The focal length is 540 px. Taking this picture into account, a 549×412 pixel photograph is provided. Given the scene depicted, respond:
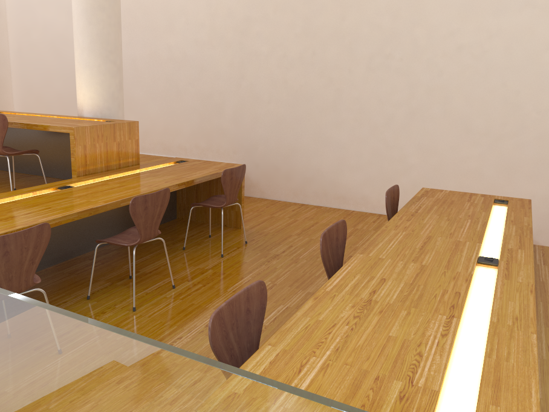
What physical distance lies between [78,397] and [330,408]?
29.8 inches

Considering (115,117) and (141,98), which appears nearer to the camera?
(115,117)

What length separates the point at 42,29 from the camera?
23.7ft

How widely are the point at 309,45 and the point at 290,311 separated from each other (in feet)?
11.2

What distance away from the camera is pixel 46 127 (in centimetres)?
413

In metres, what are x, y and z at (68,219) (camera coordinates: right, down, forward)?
(-1.17, 0.08, 3.03)

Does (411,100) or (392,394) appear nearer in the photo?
(392,394)

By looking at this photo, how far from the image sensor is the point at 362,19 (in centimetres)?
545

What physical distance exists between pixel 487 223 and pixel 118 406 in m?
2.45

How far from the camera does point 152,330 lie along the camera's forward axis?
2.99 metres

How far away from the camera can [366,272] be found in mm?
2264

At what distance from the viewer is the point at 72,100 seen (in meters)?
7.26

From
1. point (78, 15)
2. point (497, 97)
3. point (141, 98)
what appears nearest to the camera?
point (78, 15)

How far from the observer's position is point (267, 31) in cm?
590

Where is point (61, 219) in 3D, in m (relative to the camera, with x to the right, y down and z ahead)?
(-1.19, 0.08, 2.98)

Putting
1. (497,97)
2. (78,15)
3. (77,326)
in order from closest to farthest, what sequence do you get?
1. (77,326)
2. (78,15)
3. (497,97)

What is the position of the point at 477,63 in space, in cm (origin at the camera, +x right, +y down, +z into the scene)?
(192, -135, 509)

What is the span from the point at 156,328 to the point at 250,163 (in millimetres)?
3535

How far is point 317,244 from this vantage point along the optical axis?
463 cm

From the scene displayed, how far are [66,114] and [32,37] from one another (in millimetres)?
1145

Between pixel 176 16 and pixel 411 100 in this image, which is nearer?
pixel 411 100

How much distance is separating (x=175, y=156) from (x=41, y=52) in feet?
8.24

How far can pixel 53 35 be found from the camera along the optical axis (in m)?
7.16
